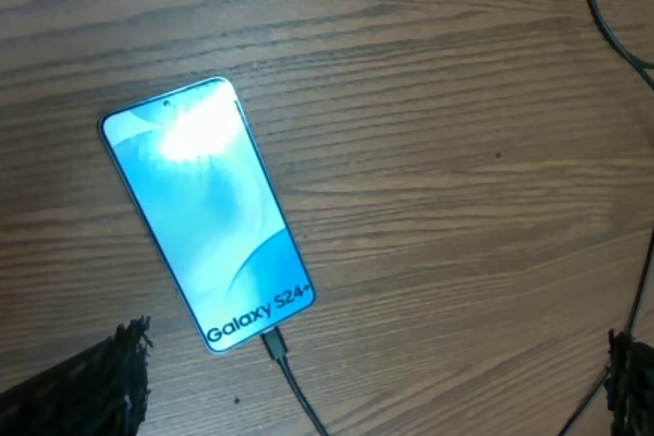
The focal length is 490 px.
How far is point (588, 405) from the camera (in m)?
0.47
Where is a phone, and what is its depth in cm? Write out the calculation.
Pixel: (180, 143)
Edge pixels: (160, 97), (273, 325)
Apparent size = √((273 − 160)² + (325 − 97)²) = 254 px
Actual size ≈ 15.5 cm
Distance from the camera = focal length × actual size / apparent size = 490 × 15.5 / 254 = 29.9 cm
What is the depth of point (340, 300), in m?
0.34
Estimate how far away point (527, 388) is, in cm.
43.7
